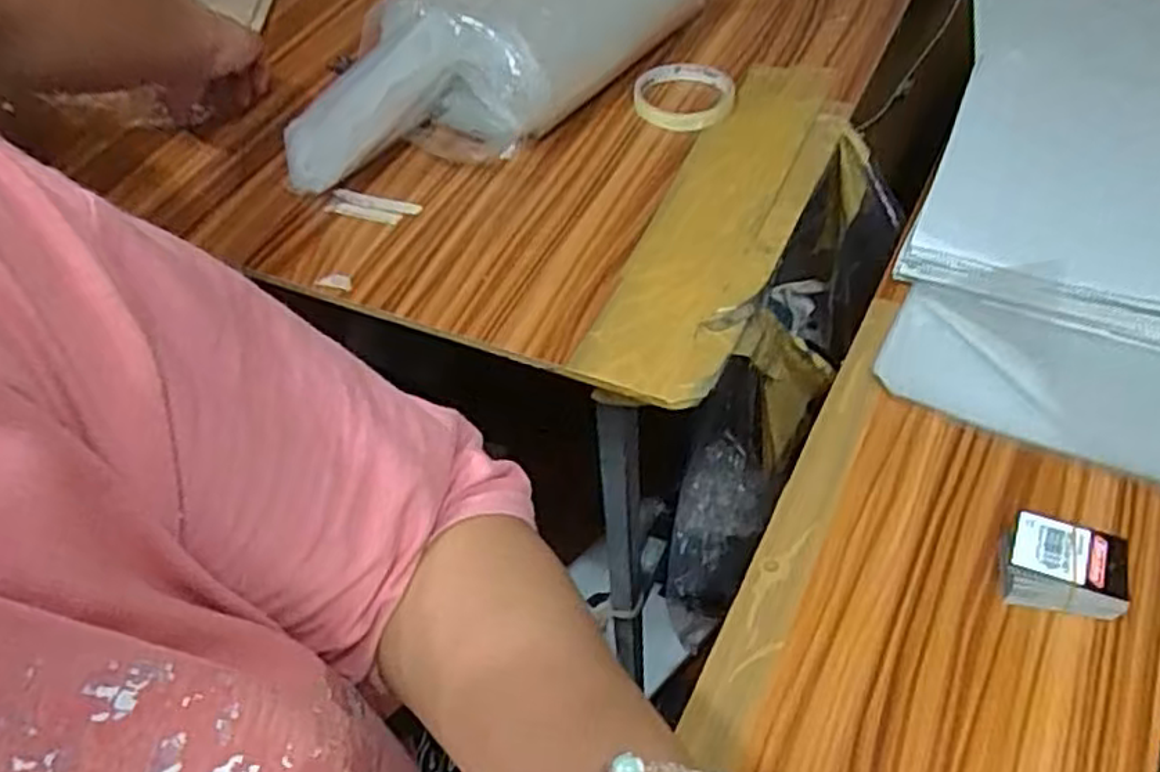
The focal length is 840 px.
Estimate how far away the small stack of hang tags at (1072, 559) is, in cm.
41.9
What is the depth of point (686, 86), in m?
0.693
